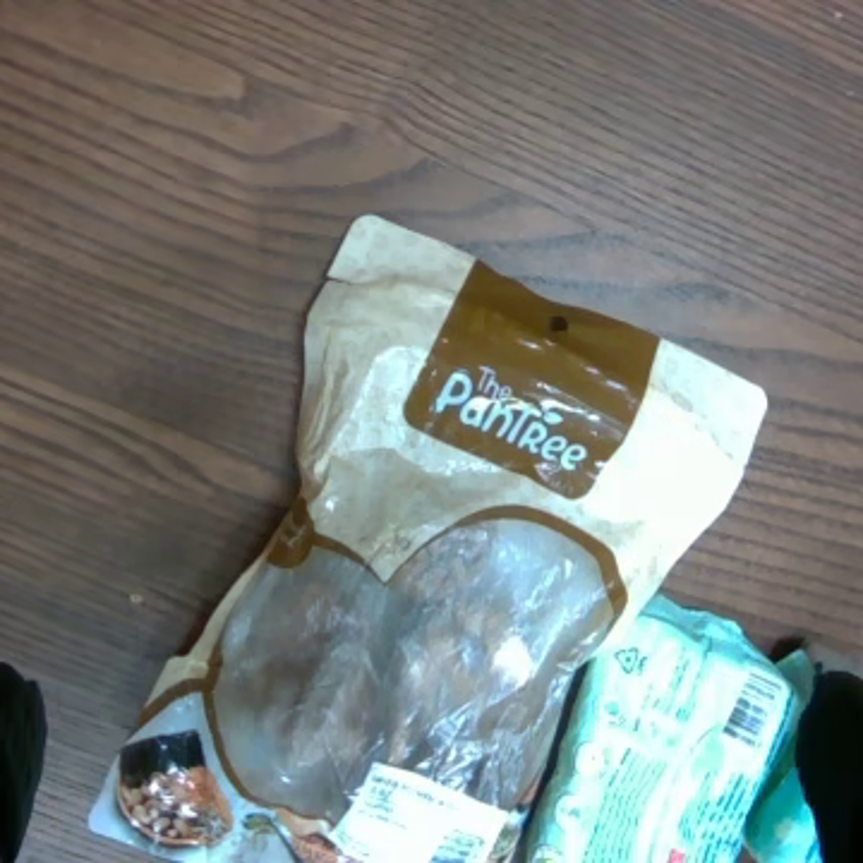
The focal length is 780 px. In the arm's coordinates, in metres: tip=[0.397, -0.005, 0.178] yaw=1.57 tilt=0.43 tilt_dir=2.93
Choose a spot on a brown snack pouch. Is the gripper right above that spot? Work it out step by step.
Brown snack pouch: at (432, 576)
Spot straight below the gripper: (361, 525)
Offset right in the image ~ 0.022 m
Offset up in the image ~ -0.016 m
Image right, in the arm's axes = (cos(yaw), sin(yaw)) = (cos(1.57), sin(1.57)) = (0.001, 1.000)
Image up, in the arm's axes = (-sin(yaw), cos(yaw)) = (-1.000, 0.001)
Move = offset right * image right + offset up * image up = 0.022 * (0.001, 1.000) + (-0.016) * (-1.000, 0.001) = (0.016, 0.022) m
Goal = tip + move = (0.397, -0.005) + (0.016, 0.022) = (0.413, 0.017) m
Distance to move = sqrt(0.016**2 + 0.022**2) = 0.027 m
Lined up (within 0.02 m)? 0.027 >= 0.02, so no
